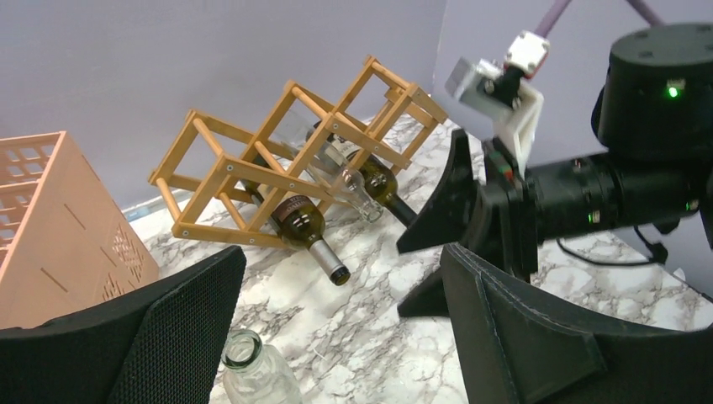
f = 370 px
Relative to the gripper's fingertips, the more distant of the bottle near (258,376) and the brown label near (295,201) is the brown label.
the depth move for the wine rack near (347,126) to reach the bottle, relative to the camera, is closer
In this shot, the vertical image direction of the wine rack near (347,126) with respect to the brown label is up.
